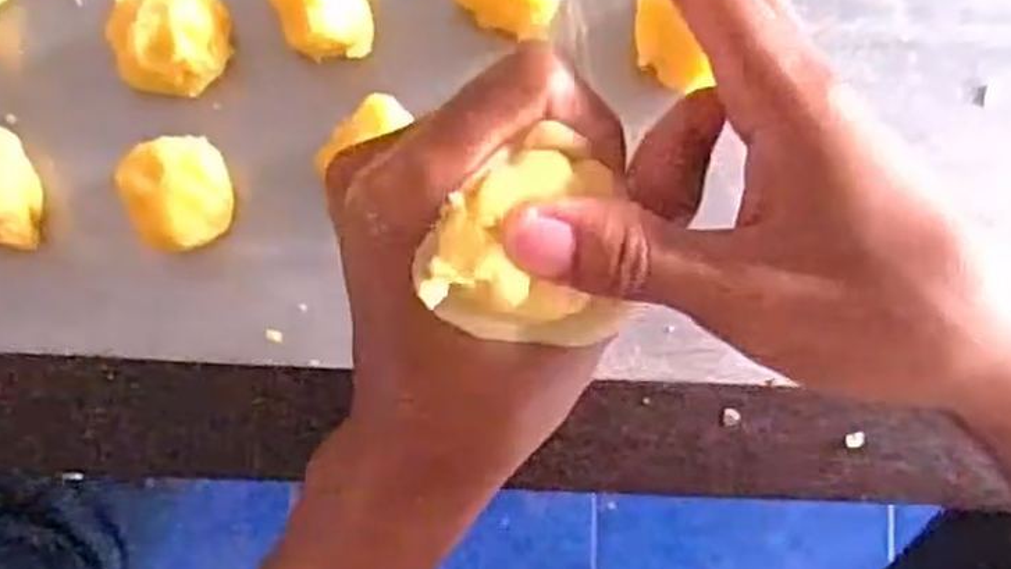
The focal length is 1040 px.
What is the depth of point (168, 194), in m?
0.301
